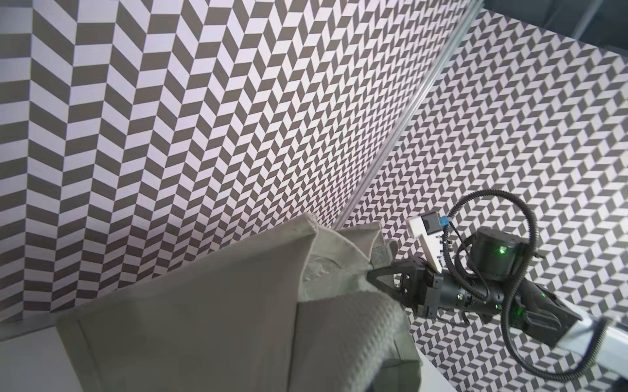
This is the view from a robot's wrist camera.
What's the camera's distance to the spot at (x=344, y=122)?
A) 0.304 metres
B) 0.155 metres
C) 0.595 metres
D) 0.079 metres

C

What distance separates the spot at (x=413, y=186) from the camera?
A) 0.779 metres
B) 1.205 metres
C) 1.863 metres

A

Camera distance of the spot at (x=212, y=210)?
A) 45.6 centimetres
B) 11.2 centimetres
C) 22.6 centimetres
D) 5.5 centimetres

A

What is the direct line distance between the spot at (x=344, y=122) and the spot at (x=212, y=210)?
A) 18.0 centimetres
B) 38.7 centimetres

B

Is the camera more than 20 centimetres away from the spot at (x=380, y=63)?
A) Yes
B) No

A

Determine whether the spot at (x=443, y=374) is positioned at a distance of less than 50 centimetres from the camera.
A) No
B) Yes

A

